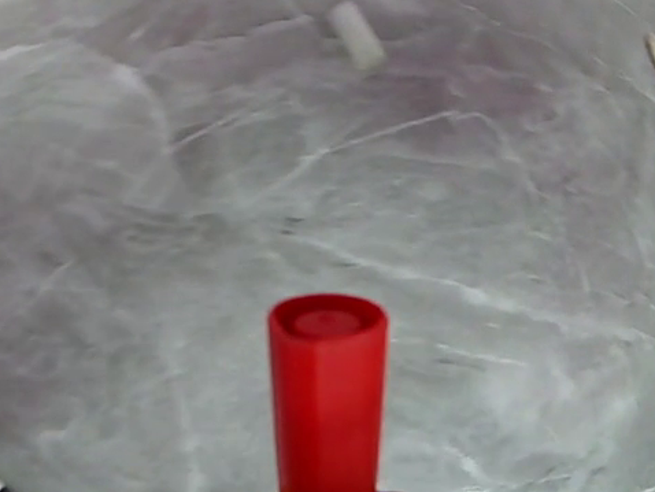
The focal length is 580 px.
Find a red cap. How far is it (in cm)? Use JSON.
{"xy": [329, 339], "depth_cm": 6.9}
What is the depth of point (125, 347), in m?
0.21
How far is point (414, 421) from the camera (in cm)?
24.8
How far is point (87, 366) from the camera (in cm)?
20.7
